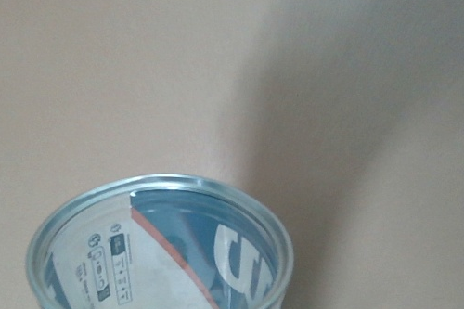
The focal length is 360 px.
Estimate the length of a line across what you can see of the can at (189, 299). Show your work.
Physical span: about 6.6 cm
Edges: (37, 299), (281, 299)
Apparent span = 281 - 37 = 244 px
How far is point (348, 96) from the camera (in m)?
0.22
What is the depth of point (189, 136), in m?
0.26
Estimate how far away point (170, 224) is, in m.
0.15
